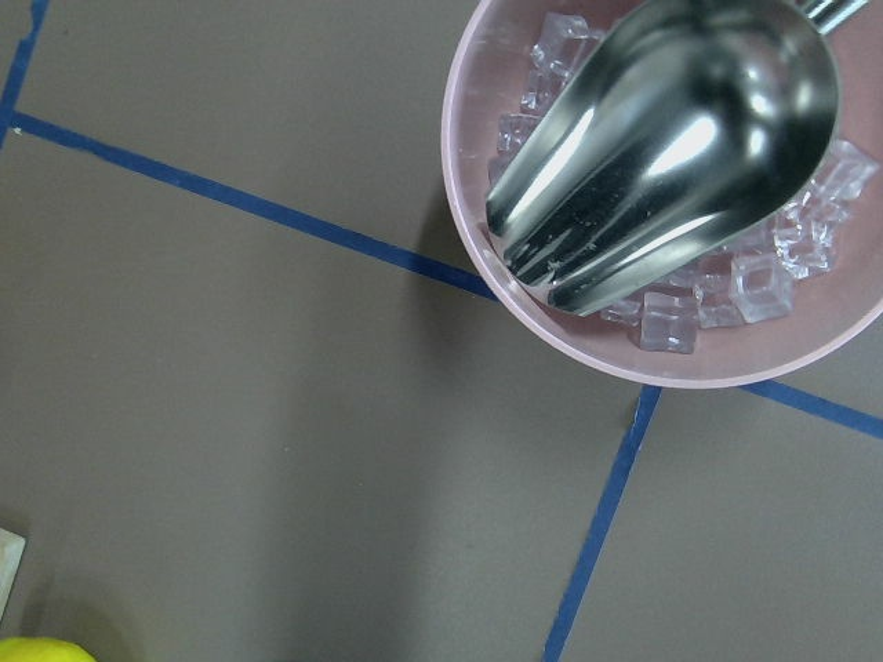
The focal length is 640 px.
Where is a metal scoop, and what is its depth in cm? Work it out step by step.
Pixel: (697, 117)
Endpoints: (590, 56), (776, 208)
Size in pixels = √((776 − 590)² + (208 − 56)²) = 240 px
Physical size ≈ 9.8 cm
Depth = focal length × physical size / size in pixels = 640 × 9.8 / 240 = 26.1 cm
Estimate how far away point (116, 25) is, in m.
0.366
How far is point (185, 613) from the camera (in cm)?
37.2
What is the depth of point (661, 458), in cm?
35.1
